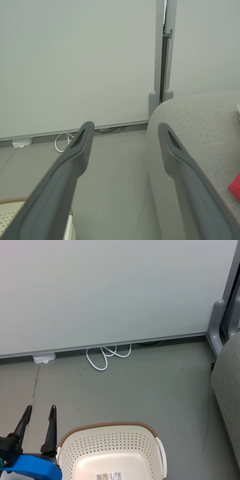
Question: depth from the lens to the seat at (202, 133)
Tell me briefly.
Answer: The seat at (202, 133) sits about 0.323 m away.

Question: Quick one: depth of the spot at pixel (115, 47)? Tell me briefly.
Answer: That's 0.654 m.

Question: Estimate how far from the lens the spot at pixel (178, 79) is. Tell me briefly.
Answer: Looks like 0.752 m.

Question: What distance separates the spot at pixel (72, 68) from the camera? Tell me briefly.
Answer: Its depth is about 0.687 m.

